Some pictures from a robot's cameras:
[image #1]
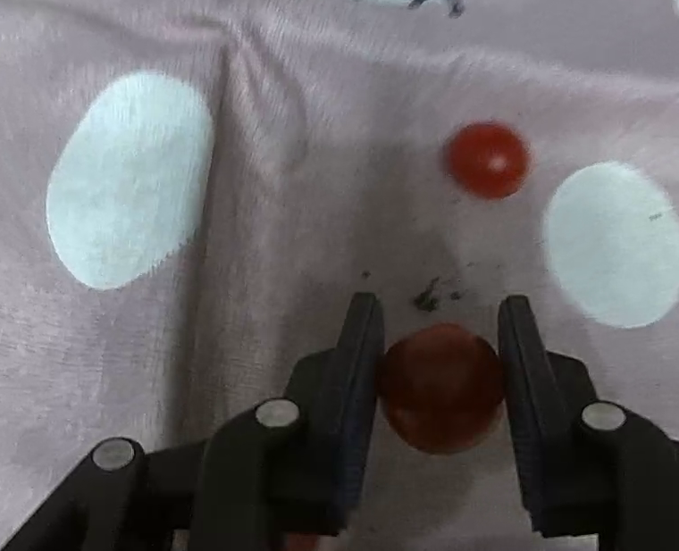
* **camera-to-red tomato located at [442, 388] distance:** 10.8 cm.
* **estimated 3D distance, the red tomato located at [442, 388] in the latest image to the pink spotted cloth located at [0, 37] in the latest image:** 21.8 cm.
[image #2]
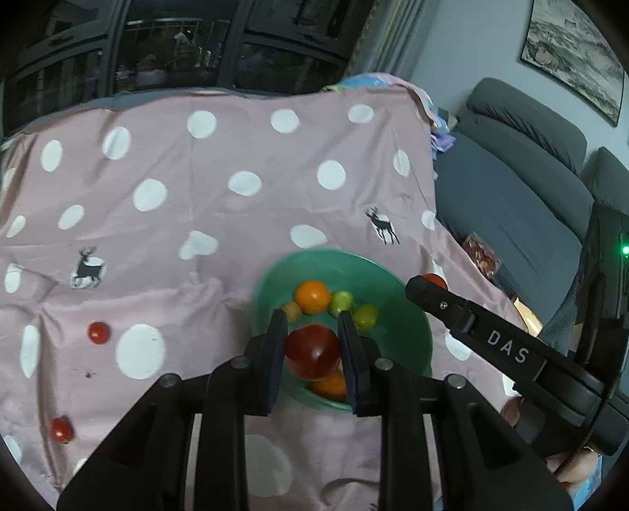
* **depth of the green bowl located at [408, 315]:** 29.0 cm.
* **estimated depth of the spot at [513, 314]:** 46.0 cm.
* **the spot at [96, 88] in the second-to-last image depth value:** 17.0 cm.
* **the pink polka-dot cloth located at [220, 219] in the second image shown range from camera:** 39.5 cm.
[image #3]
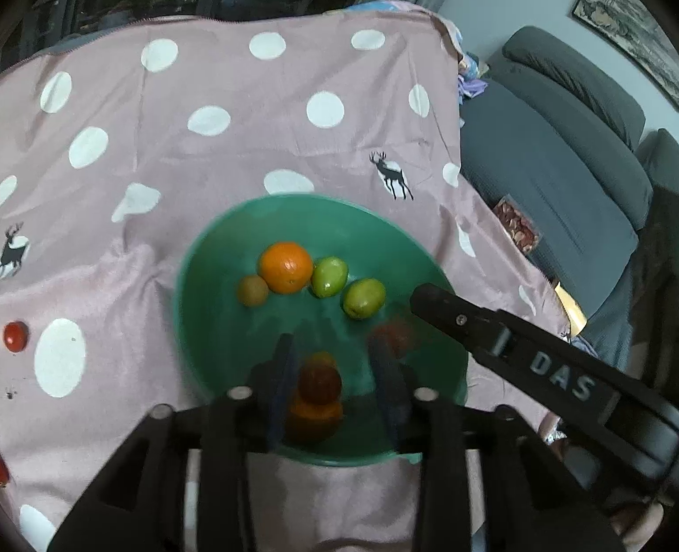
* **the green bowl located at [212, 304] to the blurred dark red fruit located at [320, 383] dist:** 10.2 cm.
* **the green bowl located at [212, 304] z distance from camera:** 19.4 cm.
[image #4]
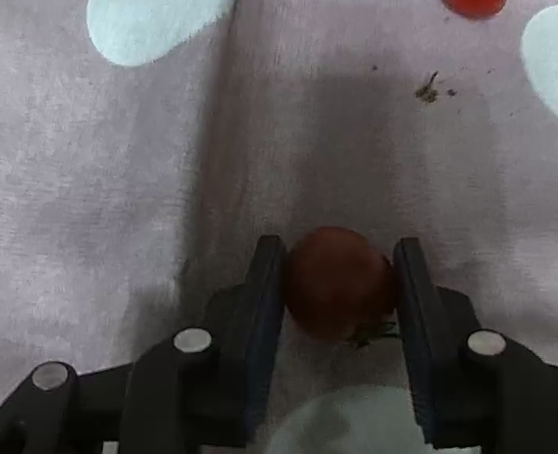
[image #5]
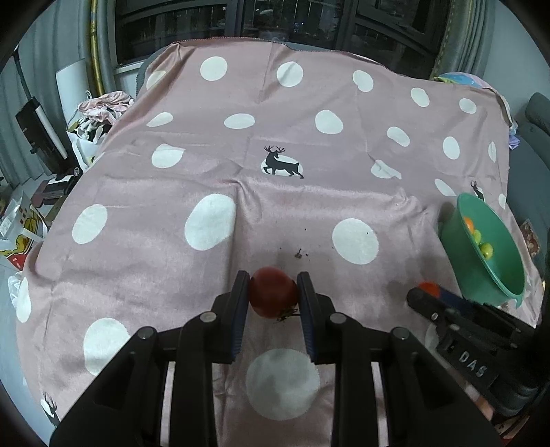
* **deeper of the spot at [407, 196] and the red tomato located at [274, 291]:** The spot at [407, 196].
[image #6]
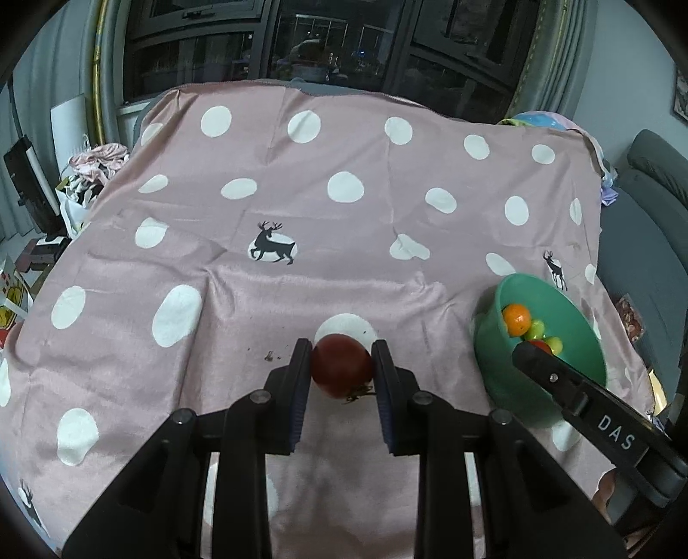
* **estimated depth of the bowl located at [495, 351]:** 22.5 cm.
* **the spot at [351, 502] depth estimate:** 15.6 cm.
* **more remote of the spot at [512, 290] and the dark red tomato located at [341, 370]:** The spot at [512, 290].
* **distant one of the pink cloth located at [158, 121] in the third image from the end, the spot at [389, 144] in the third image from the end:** The spot at [389, 144] in the third image from the end.
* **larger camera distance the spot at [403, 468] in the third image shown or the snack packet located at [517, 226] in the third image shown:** The snack packet located at [517, 226] in the third image shown.
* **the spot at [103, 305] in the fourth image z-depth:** 12.3 cm.
